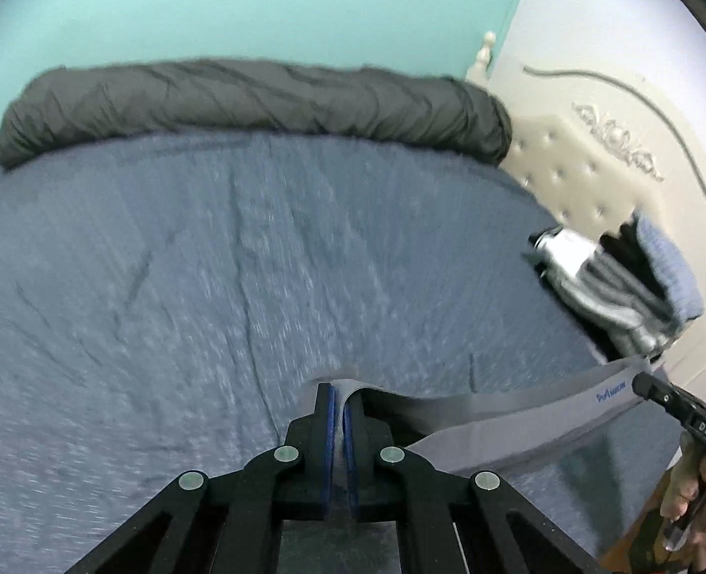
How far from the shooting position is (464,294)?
50.0 cm

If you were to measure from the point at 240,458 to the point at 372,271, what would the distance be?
0.32 metres

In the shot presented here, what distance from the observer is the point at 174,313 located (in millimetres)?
318

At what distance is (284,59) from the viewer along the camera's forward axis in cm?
84.4

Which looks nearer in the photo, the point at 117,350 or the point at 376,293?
the point at 117,350

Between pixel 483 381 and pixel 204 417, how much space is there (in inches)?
13.74

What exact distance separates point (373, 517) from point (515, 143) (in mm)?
1228

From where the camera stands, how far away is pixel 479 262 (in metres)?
0.58

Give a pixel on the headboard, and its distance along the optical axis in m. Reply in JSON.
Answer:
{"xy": [585, 170], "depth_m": 0.714}

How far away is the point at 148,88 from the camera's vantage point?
552 millimetres

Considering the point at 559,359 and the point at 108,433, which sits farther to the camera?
the point at 559,359

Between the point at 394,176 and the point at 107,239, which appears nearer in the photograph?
the point at 107,239

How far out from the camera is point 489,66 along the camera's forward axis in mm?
1007

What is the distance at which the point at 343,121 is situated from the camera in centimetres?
80.5

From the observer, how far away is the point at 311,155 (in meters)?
0.72

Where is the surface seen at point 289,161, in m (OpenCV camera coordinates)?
(-0.143, -0.294, 0.668)

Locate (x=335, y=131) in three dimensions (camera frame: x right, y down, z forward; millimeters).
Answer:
(-47, -454, 819)

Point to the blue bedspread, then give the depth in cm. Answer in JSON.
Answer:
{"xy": [185, 295], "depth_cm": 34.0}

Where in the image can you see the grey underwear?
(510,410)

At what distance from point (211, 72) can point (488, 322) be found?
950 millimetres
